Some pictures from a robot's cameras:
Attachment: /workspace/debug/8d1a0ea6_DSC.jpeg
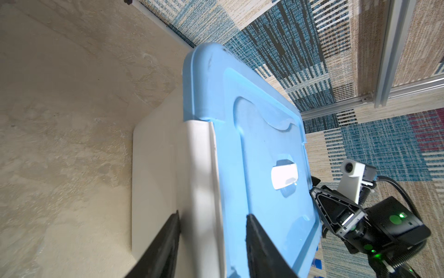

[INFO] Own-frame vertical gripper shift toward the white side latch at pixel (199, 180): Up.
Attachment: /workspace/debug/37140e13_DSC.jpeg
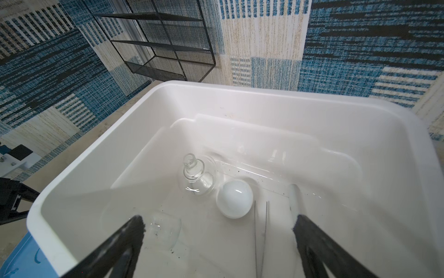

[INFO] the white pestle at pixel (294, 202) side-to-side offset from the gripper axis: 13 cm right.
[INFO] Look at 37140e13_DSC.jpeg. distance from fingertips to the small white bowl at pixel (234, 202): 20 cm.
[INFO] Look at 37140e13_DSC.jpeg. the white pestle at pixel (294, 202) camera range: 27 cm.
